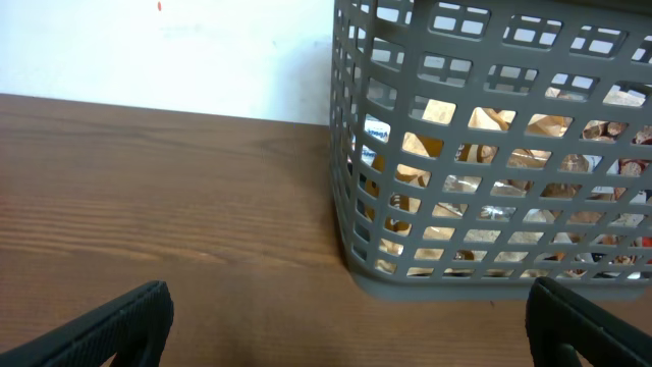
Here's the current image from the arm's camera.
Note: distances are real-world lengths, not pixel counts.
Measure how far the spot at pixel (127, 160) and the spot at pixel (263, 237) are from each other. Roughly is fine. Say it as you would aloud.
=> Twenty-three centimetres.
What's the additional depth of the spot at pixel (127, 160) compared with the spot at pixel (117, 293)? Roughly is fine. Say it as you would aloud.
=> Sixteen centimetres.
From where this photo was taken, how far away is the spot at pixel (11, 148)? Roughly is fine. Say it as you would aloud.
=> Forty-two centimetres.
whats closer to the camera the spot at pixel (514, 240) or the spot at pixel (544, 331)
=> The spot at pixel (544, 331).
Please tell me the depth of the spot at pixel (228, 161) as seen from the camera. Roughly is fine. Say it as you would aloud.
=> Forty-seven centimetres.
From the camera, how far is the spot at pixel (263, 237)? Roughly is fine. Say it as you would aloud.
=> Thirty-five centimetres.
